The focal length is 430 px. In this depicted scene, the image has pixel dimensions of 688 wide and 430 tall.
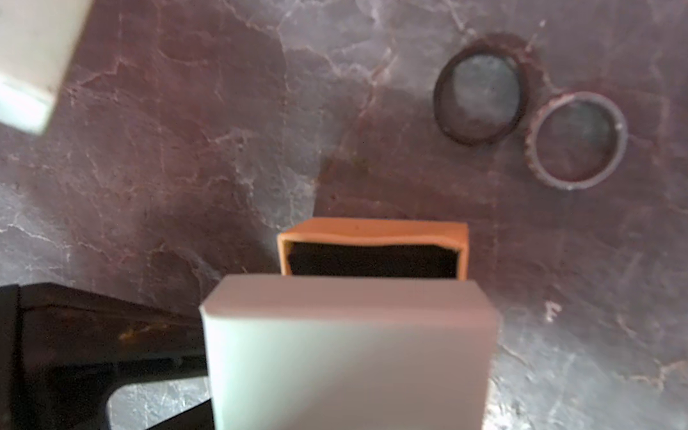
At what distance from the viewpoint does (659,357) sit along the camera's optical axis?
0.386 ft

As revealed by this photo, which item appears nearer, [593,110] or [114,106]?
[593,110]

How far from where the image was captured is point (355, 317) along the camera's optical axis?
0.07m

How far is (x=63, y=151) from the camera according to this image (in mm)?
157

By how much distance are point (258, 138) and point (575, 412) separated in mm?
123

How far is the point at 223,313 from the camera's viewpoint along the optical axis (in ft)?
0.24

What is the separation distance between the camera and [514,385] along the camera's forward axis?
12.9 centimetres

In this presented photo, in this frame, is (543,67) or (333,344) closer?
(333,344)

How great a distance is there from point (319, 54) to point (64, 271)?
128 mm

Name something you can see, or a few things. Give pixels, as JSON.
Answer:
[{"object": "box", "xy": [347, 402]}]

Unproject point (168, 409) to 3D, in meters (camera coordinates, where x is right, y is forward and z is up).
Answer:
(-0.070, 0.165, -0.072)

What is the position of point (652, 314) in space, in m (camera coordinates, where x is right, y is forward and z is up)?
(0.083, 0.116, -0.025)

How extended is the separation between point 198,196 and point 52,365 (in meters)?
0.07

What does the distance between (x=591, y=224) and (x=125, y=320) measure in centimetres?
12.3

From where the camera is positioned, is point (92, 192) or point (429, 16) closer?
point (429, 16)

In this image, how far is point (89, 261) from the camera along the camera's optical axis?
0.16 m

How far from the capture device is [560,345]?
0.12 m

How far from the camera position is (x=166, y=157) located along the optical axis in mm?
146
